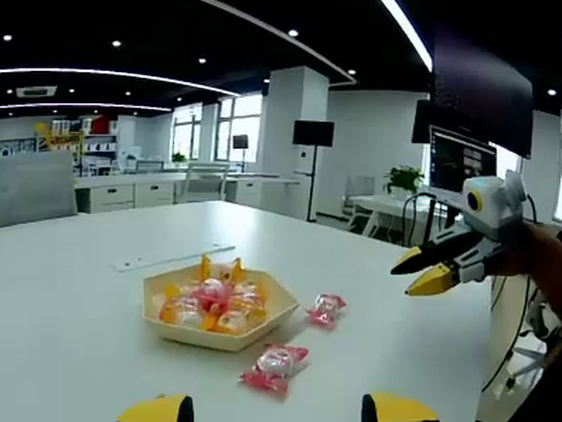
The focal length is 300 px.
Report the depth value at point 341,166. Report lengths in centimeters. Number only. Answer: 526.5
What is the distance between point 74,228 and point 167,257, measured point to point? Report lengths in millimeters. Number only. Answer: 420
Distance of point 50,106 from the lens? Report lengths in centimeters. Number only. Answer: 506.1
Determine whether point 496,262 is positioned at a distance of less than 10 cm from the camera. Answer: no
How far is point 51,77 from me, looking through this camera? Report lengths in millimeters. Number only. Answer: 4093
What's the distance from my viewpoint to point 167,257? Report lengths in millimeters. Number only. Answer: 589
